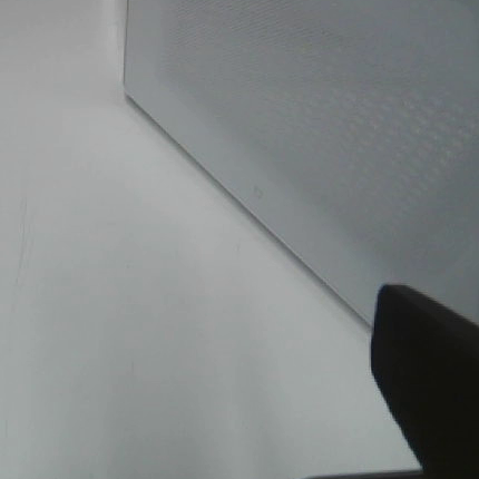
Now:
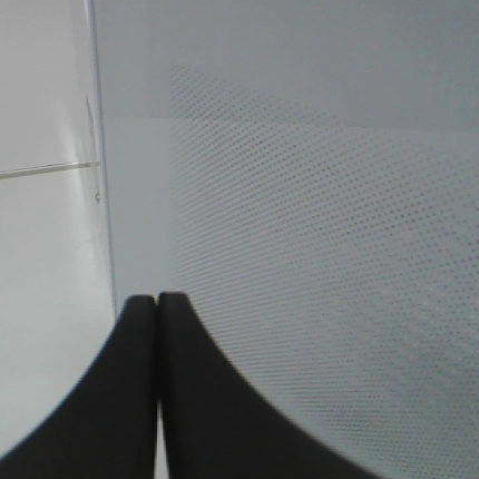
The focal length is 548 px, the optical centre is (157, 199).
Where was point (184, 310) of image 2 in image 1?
on the gripper
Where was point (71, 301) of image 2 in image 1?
[97, 62]
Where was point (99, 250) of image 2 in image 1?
[121, 32]
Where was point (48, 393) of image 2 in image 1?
[76, 111]
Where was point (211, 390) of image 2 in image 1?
on the gripper
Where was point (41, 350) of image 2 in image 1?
[73, 87]
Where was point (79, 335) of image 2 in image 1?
[99, 83]
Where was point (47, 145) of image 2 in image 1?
out of view
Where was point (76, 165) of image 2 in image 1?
out of view
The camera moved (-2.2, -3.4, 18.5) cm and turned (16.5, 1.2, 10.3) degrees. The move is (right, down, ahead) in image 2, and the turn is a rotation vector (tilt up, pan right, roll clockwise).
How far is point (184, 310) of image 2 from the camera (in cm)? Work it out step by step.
Same point in image 1: it moves with the camera, so can't triangulate
Depth ≈ 10.9 cm
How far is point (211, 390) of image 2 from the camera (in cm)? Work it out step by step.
Same point in image 1: it moves with the camera, so can't triangulate
Depth ≈ 8.0 cm
